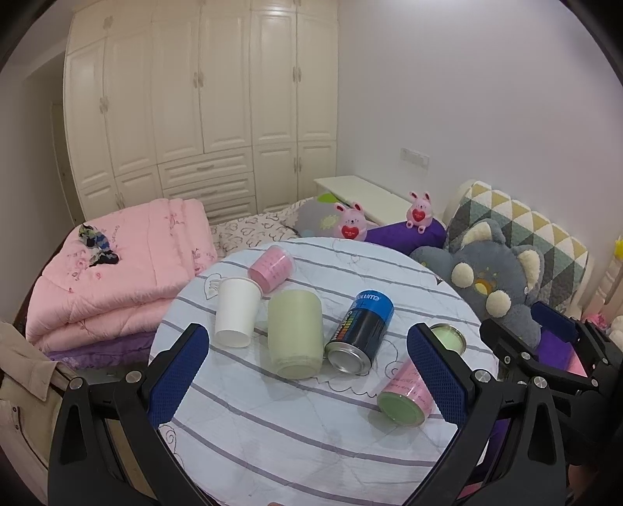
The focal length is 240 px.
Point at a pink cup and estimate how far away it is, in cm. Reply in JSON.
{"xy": [271, 270], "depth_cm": 40.3}
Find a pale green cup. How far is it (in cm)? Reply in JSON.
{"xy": [296, 333], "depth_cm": 27.9}
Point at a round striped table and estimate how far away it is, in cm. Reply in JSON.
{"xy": [273, 436], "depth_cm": 21.3}
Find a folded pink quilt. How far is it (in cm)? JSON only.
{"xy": [117, 269], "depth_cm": 69.6}
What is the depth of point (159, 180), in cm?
157.6
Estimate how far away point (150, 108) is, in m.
1.245
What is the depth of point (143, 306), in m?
0.681
